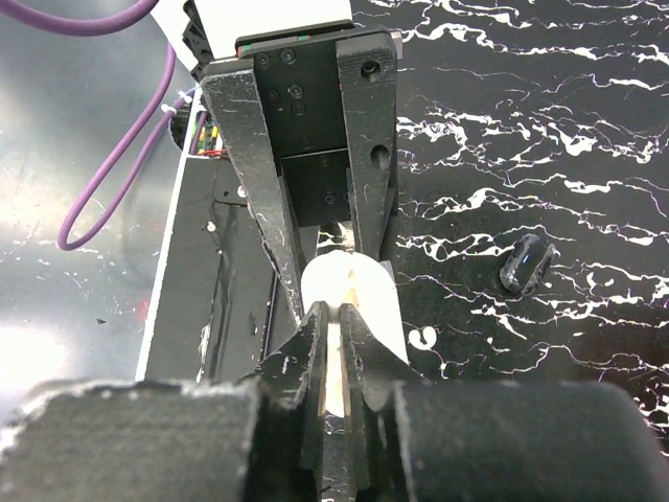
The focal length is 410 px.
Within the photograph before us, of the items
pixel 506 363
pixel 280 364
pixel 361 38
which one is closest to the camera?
pixel 280 364

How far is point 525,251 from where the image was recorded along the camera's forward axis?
1.410ft

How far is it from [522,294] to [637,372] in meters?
0.14

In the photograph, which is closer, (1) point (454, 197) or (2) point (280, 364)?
(2) point (280, 364)

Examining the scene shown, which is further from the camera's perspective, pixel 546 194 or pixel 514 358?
pixel 546 194

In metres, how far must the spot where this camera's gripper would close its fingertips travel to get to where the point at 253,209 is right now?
0.06

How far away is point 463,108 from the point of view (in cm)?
48.9

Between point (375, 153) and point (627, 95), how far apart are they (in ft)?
1.61

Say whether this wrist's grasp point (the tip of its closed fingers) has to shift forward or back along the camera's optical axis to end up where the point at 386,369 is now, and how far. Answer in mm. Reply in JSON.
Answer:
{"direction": "back", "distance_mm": 65}

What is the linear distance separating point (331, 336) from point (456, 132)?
399 mm

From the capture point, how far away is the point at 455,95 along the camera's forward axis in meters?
0.49

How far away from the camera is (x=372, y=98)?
157 mm

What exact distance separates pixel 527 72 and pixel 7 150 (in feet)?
2.08

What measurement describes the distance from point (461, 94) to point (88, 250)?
470 mm

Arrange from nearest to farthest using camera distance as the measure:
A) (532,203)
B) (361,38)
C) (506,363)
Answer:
(361,38) < (506,363) < (532,203)

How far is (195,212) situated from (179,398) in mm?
456

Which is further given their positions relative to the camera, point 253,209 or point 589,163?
point 589,163

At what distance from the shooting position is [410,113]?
0.49 m

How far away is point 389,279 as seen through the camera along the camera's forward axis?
0.512ft

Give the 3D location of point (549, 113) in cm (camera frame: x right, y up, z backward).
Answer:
(25.3, 17.0, -48.7)

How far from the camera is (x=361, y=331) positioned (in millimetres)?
112

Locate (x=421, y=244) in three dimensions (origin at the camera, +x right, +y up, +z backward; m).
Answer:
(0.093, 0.013, -0.457)

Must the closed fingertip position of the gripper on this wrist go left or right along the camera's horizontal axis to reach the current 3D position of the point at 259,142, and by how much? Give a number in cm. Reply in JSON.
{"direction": "left", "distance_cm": 3.0}

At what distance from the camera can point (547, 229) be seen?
0.46 m

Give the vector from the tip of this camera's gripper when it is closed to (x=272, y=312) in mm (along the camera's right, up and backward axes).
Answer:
(-70, -42, -293)

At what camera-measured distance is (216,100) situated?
6.12 inches

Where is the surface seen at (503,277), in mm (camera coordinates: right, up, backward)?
(174, -23, -433)
